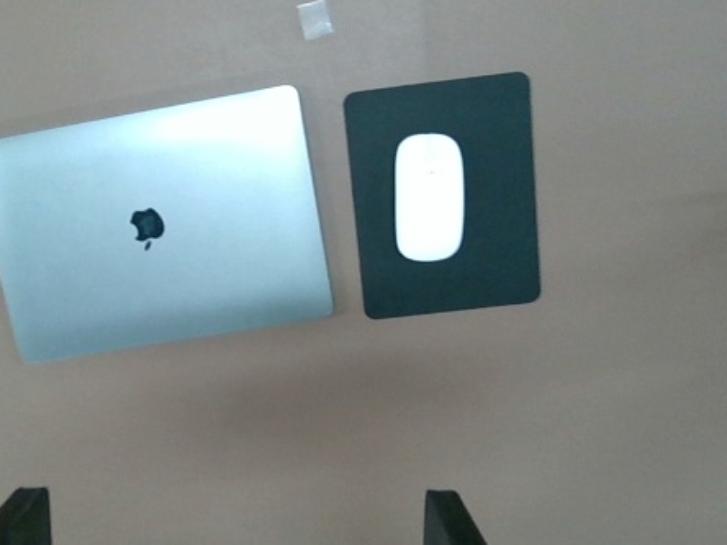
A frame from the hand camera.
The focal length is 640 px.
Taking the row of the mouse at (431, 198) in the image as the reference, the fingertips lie below it.
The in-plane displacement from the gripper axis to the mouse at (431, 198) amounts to 15 cm right and 9 cm up.
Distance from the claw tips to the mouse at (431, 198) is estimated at 45 cm.
